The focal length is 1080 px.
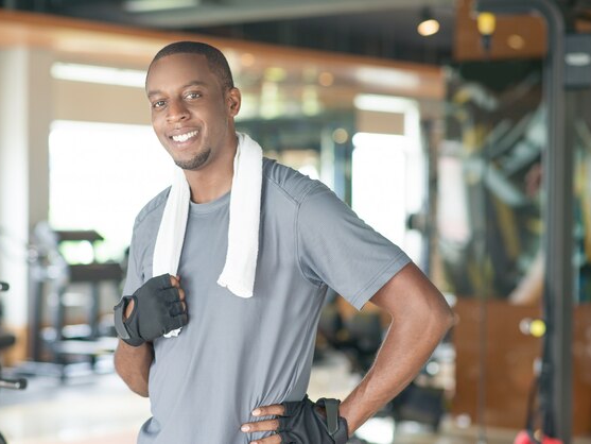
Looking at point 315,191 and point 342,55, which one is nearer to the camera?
point 315,191

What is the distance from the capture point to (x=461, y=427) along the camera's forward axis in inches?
257

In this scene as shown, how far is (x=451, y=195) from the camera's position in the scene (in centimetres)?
659

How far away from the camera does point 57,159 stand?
28.2ft

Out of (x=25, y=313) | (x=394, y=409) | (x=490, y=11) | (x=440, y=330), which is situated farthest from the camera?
(x=25, y=313)

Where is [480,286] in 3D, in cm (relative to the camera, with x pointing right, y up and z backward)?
(111, -38, -645)

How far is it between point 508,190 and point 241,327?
4746 mm

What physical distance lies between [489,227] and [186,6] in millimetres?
2896

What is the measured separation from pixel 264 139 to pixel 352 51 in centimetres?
102

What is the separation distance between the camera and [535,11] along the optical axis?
4142 mm

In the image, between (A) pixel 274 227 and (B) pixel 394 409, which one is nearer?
(A) pixel 274 227

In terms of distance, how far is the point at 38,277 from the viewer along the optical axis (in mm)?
8388

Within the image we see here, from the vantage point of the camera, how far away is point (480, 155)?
6440 millimetres

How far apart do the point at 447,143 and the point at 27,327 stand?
3867 millimetres

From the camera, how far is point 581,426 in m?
6.33

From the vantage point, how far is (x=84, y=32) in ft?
25.1

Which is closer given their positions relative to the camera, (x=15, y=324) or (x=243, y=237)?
(x=243, y=237)

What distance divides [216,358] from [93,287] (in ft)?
23.2

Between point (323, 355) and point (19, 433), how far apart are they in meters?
2.84

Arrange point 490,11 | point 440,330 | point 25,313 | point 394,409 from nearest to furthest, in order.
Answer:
point 440,330 < point 490,11 < point 394,409 < point 25,313

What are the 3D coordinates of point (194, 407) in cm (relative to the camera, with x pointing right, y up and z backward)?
(-17, -32, -185)

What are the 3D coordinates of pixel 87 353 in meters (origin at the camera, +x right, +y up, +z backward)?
(-1.67, -1.05, -8.63)

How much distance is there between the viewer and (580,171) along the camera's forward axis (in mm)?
6235
